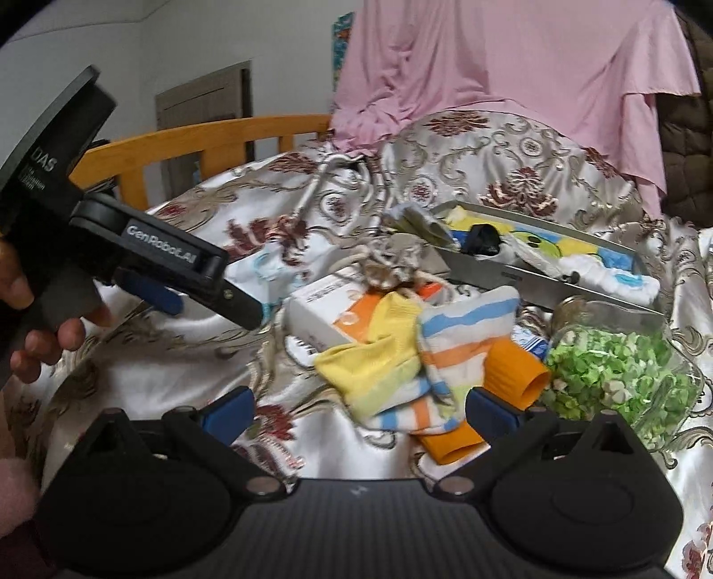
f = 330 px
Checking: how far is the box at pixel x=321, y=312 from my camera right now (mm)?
240
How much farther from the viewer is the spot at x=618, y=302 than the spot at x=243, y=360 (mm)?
41
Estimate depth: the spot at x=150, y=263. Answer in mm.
121
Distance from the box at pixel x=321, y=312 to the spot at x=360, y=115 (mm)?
867
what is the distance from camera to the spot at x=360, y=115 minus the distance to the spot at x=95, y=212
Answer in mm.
772
